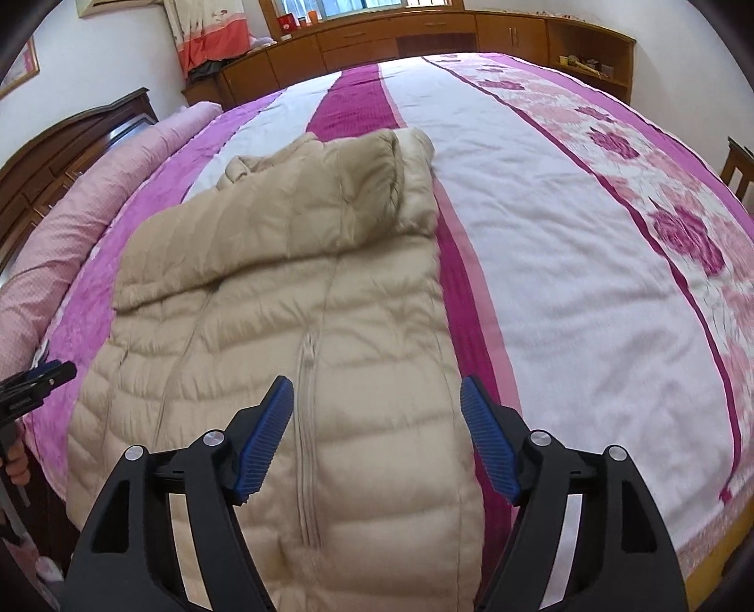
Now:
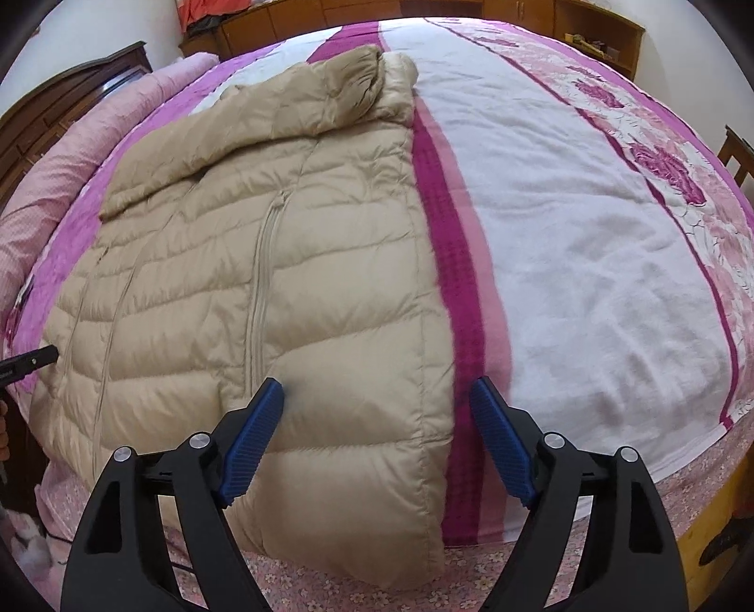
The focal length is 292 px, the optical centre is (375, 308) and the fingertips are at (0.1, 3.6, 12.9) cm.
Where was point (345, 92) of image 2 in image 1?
[363, 201]
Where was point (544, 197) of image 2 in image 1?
[575, 325]
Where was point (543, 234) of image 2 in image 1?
[572, 376]
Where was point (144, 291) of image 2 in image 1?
[182, 437]
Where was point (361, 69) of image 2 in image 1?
[378, 170]
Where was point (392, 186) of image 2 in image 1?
[425, 336]
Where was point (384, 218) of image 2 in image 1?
[420, 381]
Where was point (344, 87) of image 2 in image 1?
[361, 193]
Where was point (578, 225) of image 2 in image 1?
[607, 359]
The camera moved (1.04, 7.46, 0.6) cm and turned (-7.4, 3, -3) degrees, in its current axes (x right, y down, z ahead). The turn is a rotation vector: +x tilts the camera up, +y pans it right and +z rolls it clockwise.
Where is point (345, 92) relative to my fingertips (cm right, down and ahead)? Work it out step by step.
Same point in image 1: (363, 201)
Lens distortion: too large to triangulate
Depth by eye ≈ 20.9 cm
Right of the camera ≈ -2.7 cm
Down from the camera ≈ -19.5 cm
From the fingertips = (right, down, depth) − fingertips = (-2.7, -19.5, 20.9) − (0.1, 3.6, 12.9) = (-2.8, -23.1, 8.0) cm
Between the fingers? no
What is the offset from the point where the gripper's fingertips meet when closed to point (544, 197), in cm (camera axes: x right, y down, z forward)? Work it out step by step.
Same point in image 1: (575, 325)
Lens distortion: too large to triangulate
Depth by eye ≈ 16.9 cm
Right of the camera ≈ 11.9 cm
Down from the camera ≈ -7.8 cm
From the fingertips = (right, down, depth) − fingertips = (11.9, -7.8, 16.9) − (0.1, 3.6, 12.9) = (11.8, -11.4, 4.0) cm
Between the fingers? no
